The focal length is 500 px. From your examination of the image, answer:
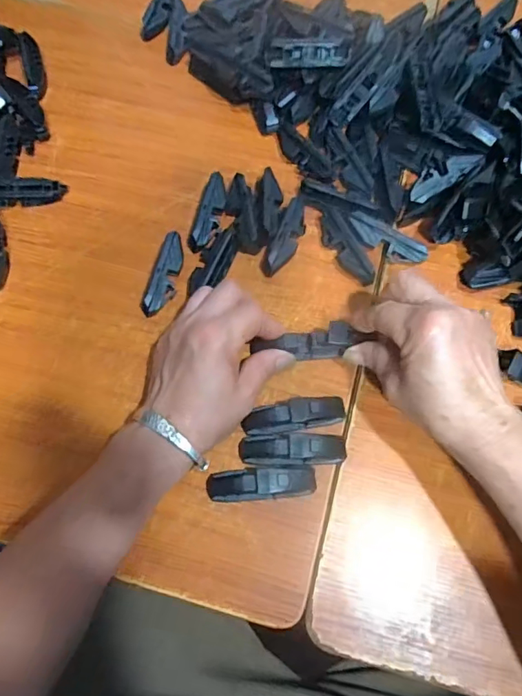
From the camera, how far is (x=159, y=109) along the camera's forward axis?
498 millimetres

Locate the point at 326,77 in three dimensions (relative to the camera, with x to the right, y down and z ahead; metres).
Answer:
(0.059, -0.244, 0.451)

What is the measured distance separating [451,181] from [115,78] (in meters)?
0.348

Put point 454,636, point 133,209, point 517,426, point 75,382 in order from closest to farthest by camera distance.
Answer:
point 517,426 < point 454,636 < point 75,382 < point 133,209

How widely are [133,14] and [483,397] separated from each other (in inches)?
21.56

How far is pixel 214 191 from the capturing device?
440mm

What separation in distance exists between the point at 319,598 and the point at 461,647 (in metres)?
0.098

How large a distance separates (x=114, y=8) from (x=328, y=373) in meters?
0.483

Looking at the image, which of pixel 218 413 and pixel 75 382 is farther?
pixel 75 382

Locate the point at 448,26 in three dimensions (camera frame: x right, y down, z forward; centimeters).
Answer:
(18.8, -32.2, 50.2)

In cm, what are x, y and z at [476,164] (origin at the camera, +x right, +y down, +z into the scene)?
(18.4, -15.6, 42.6)

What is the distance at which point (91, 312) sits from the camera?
1.363 ft

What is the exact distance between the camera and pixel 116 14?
1.816ft

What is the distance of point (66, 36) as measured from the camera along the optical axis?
0.533 metres

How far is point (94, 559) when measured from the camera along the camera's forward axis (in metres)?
0.306

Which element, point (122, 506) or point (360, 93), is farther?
point (360, 93)

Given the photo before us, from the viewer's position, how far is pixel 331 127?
459 millimetres

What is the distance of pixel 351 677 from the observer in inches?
17.51

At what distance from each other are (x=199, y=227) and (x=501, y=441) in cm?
28.1

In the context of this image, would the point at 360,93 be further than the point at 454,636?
Yes

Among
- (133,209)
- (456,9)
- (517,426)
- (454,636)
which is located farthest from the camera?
(456,9)

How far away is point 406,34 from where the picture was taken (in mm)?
497

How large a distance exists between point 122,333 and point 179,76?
28.6 cm
